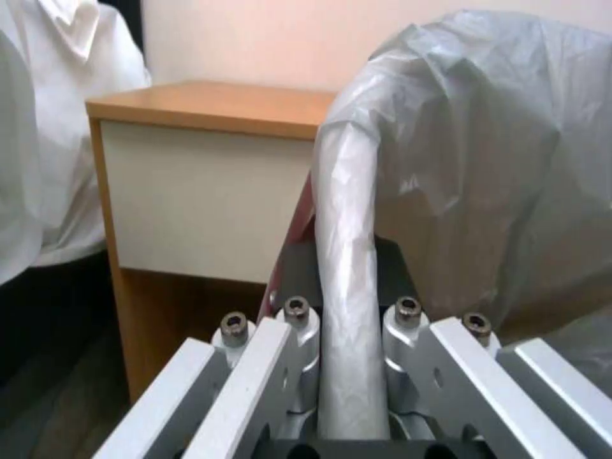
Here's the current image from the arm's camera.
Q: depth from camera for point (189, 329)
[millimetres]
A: 665
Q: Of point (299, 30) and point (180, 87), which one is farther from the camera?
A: point (299, 30)
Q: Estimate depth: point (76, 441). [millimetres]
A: 533
